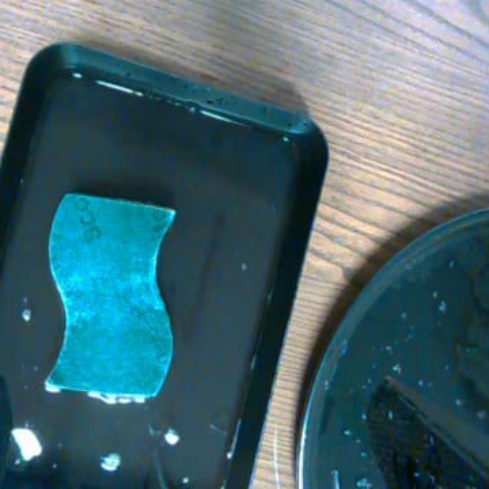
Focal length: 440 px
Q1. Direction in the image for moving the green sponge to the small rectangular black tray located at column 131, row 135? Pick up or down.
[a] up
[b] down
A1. a

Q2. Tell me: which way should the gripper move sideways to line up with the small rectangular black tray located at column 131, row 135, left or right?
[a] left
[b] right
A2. a

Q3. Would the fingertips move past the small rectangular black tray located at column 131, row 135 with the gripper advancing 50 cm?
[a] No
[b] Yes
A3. b

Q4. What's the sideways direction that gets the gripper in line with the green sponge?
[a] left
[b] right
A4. a

